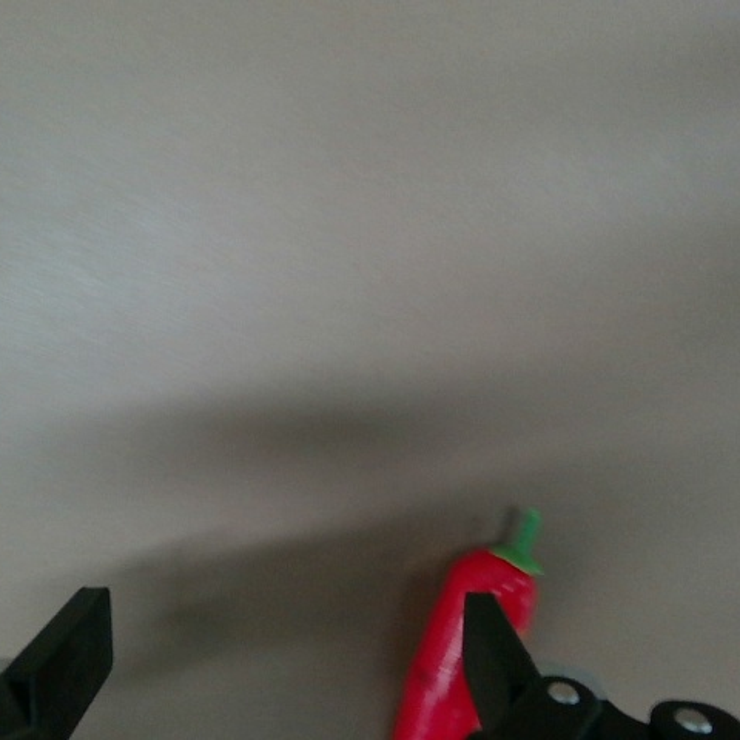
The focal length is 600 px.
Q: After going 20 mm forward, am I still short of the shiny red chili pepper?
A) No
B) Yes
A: B
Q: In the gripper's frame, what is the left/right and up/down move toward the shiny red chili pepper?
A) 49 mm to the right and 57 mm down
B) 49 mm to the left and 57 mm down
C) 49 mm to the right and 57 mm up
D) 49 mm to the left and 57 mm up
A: A
